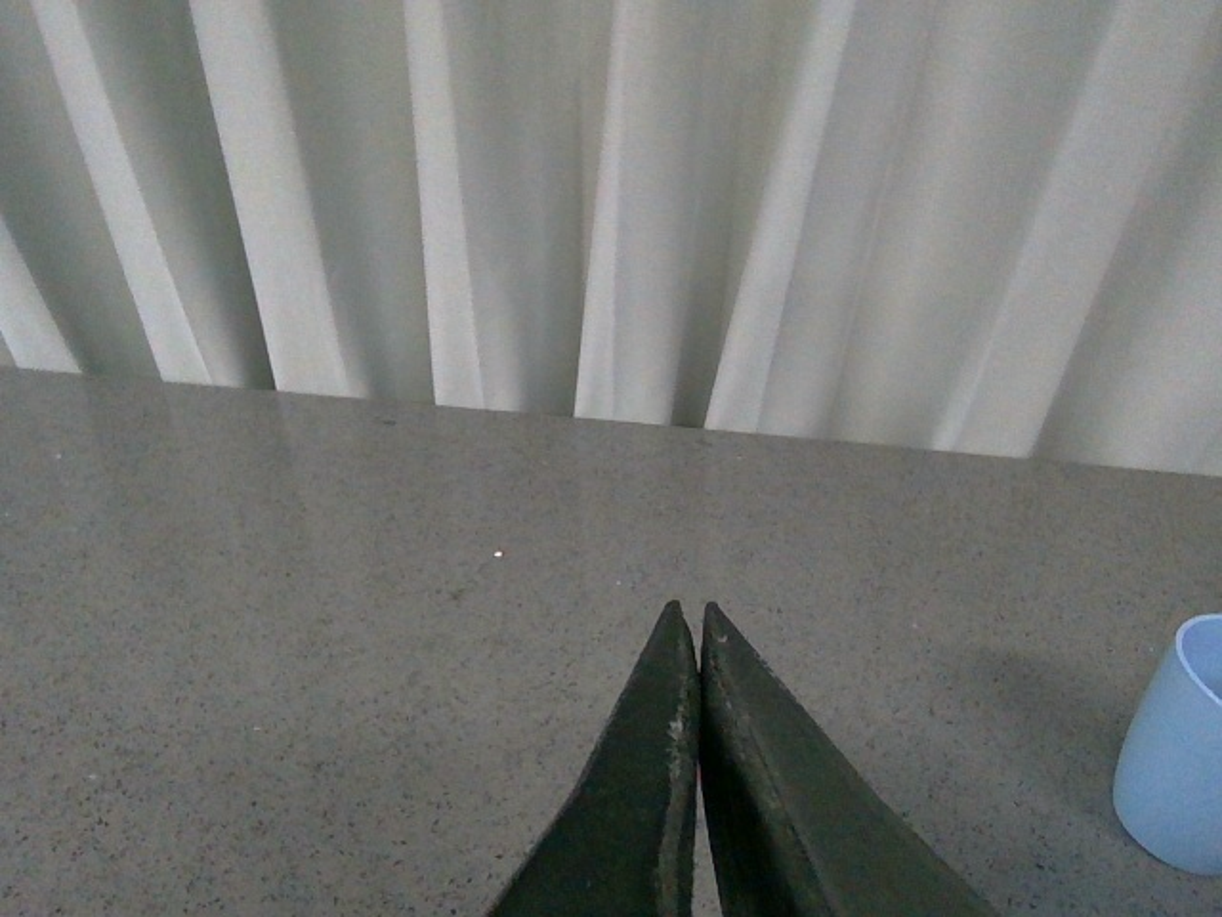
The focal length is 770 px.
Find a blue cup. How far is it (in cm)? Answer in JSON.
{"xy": [1169, 772], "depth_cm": 32.9}
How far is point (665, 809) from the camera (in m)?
0.064
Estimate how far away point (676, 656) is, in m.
0.086
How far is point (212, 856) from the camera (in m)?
0.337
